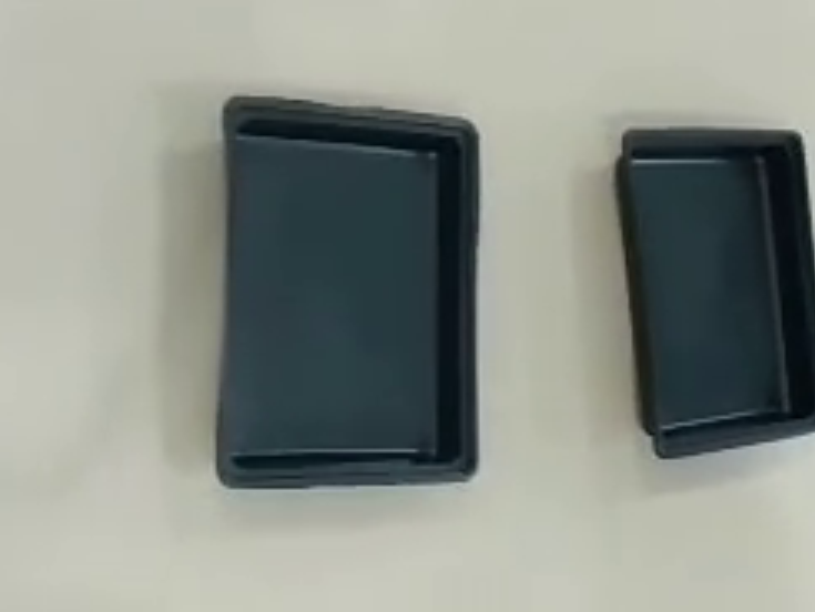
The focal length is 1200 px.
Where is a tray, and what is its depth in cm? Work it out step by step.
Pixel: (350, 360)
Edge pixels: (347, 111), (347, 483)
Size in pixels = 483 - 111 = 372 px
Physical size: about 18.8 cm
Distance = focal length * physical size / size in pixels = 1200 * 18.8 / 372 = 60.6 cm
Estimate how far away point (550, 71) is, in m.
0.677
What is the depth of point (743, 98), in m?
0.743
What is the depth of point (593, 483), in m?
0.694
